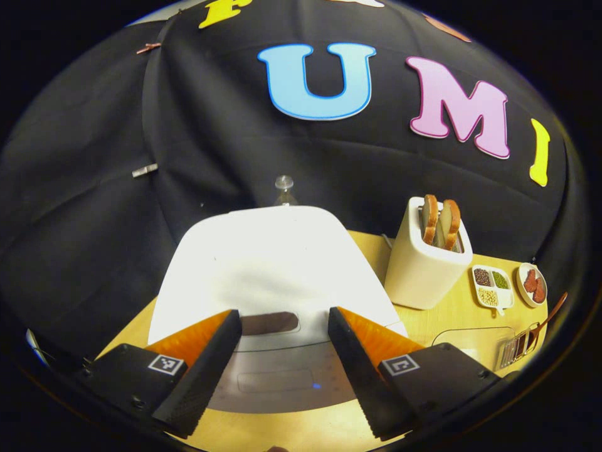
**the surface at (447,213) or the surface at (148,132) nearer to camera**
the surface at (447,213)

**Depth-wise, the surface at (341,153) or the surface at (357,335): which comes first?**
the surface at (357,335)

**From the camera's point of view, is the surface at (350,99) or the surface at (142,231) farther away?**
the surface at (142,231)

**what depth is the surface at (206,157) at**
590 mm

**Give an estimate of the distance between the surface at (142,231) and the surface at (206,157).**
427 mm

